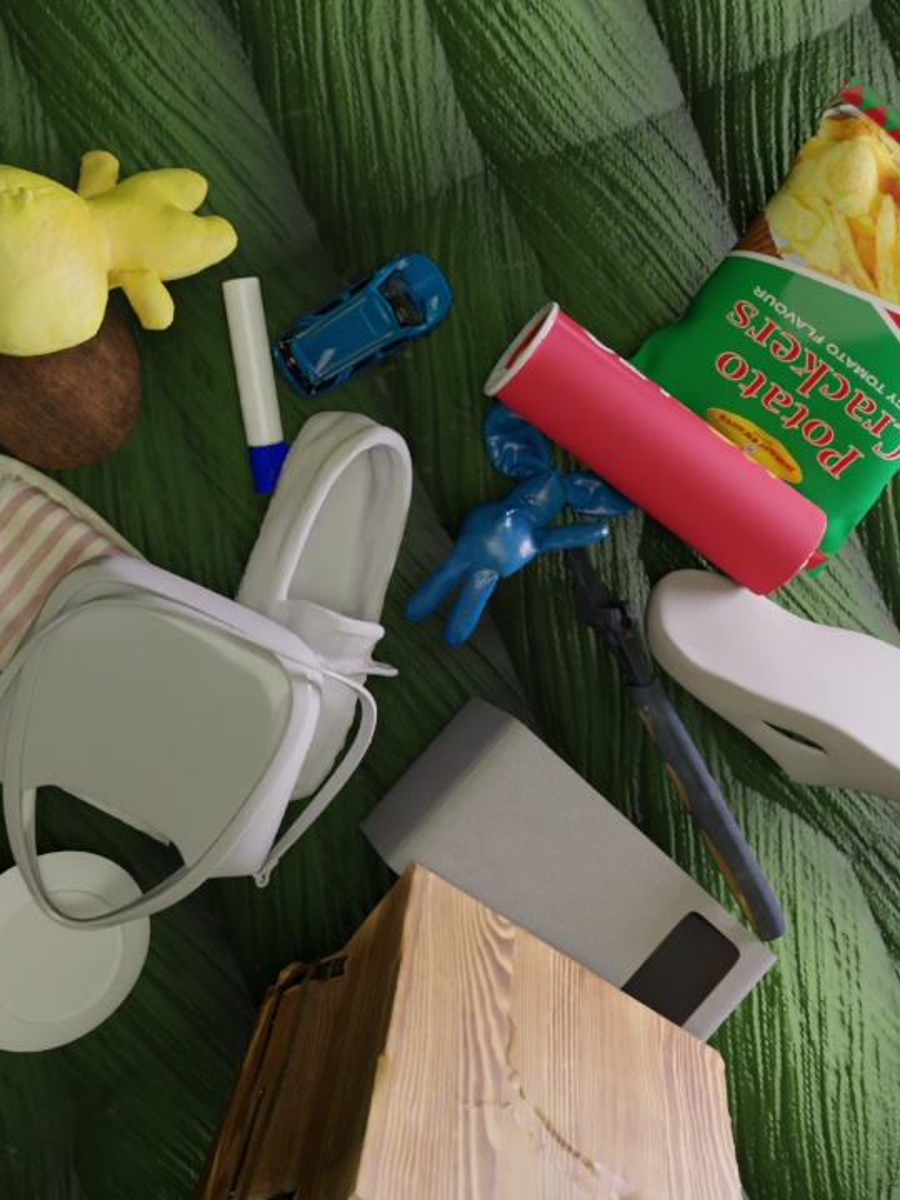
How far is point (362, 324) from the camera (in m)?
0.942
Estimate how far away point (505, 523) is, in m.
0.934
